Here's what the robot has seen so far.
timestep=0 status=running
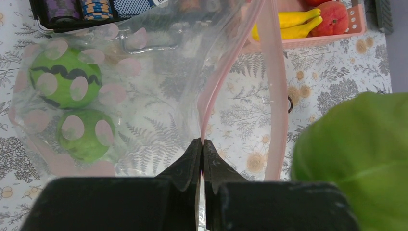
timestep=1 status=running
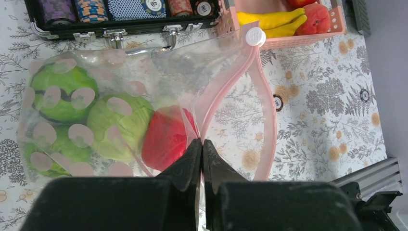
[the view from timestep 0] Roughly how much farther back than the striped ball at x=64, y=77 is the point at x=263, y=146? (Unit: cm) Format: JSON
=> {"value_cm": 16.0}
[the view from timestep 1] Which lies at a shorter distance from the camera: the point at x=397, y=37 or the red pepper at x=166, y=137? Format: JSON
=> {"value": "red pepper at x=166, y=137"}
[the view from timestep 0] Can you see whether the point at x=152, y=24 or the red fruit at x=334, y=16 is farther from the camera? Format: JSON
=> {"value": "red fruit at x=334, y=16"}
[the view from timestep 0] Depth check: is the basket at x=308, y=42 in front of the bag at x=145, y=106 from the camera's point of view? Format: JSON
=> {"value": false}
